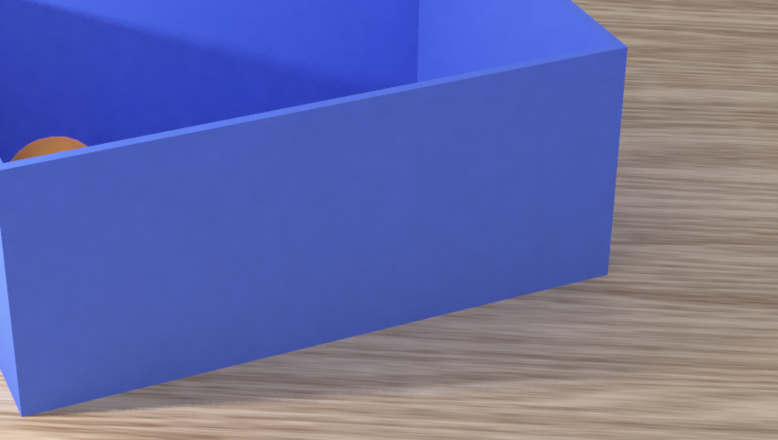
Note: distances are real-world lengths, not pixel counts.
point (275, 107) / point (654, 137) distance ... 0.29 m
measured depth of point (292, 21) ... 1.42 m
point (38, 249) camera depth ... 1.08 m
depth order point (410, 235) vs point (275, 107) - farther ... Point (275, 107)
point (496, 52) z distance from camera ... 1.34 m
camera-to-point (654, 137) distance ... 1.43 m
point (299, 58) distance from lens ... 1.44 m
